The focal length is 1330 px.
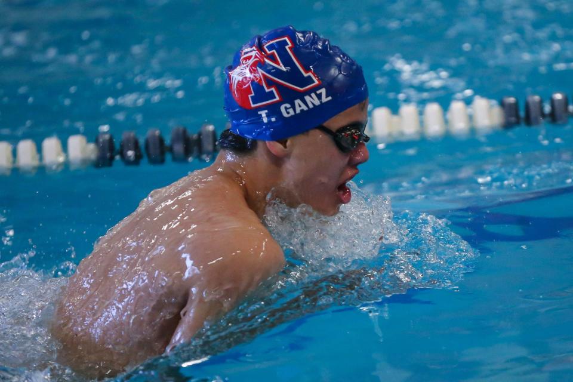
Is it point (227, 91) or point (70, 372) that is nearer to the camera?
point (70, 372)

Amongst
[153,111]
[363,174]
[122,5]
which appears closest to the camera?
[363,174]

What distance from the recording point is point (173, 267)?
3.74m

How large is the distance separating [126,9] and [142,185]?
711 cm

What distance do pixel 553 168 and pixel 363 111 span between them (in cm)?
421

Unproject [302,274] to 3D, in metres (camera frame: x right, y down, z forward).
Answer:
(0.06, 0.30, 4.83)

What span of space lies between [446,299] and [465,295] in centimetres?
8

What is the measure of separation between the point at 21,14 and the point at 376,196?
36.7ft

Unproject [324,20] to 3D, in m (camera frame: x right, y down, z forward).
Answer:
(0.45, -2.00, 15.66)

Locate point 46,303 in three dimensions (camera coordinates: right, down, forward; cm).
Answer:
(-84, 39, 467)

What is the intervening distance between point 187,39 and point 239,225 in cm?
1184

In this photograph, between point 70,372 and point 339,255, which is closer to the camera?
point 70,372

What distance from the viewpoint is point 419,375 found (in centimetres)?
374

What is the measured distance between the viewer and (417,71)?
13.8 m

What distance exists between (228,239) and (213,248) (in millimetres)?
57

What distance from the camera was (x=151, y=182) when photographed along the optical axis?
32.3 ft

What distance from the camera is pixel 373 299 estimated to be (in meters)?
4.66

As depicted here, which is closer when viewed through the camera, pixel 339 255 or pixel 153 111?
pixel 339 255

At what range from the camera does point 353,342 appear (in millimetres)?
4203

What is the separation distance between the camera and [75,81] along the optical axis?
1411 cm

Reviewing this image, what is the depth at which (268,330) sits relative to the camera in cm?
429

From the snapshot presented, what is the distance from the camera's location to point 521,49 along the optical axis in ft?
46.6

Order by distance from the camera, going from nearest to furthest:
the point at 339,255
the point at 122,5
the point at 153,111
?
the point at 339,255
the point at 153,111
the point at 122,5
